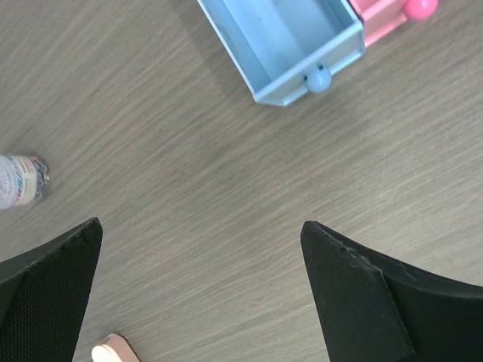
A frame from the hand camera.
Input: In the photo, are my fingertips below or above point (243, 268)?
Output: Above
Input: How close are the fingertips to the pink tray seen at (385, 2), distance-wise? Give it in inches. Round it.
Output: 6 in
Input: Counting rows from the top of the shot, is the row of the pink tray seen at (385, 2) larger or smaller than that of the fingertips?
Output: Smaller
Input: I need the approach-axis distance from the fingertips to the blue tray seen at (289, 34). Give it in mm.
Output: 187 mm
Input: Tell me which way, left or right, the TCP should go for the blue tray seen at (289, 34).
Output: Right
